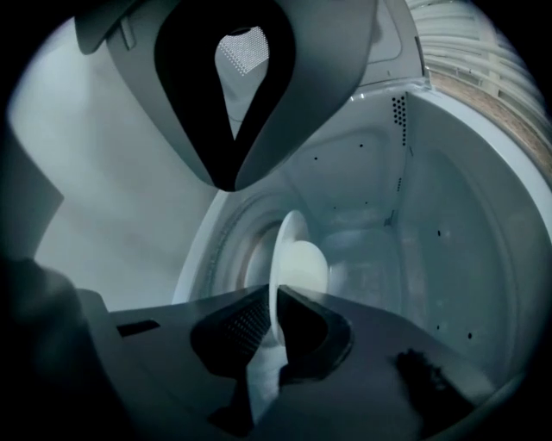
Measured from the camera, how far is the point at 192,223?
111 millimetres

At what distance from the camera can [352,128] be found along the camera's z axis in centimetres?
11.4

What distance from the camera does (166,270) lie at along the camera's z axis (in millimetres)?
83

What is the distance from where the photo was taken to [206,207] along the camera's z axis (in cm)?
12.5

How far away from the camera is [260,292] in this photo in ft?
0.28

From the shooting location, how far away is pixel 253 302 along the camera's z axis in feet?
0.24

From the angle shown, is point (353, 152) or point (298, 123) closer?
point (298, 123)

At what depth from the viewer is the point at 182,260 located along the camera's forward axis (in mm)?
96

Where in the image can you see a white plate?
(284, 251)

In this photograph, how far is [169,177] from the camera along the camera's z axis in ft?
0.32

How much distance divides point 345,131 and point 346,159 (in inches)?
1.61

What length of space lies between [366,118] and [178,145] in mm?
161

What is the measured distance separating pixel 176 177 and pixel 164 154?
0.03 metres

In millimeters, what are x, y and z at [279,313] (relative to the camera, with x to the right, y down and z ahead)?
(3, 78, 94)

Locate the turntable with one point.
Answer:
(220, 259)

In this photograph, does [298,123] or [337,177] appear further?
[337,177]

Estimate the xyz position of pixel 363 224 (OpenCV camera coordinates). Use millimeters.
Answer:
(182, 9, 242)

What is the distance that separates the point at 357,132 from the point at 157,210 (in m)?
0.21

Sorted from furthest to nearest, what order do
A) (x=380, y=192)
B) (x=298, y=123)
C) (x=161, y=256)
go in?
(x=380, y=192), (x=161, y=256), (x=298, y=123)
